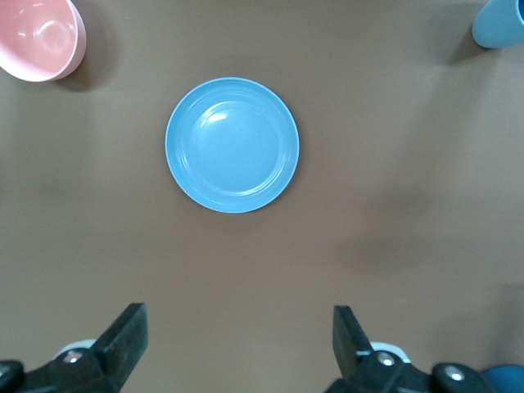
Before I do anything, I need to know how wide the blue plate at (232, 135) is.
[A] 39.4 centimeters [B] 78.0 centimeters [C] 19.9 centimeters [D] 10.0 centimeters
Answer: C
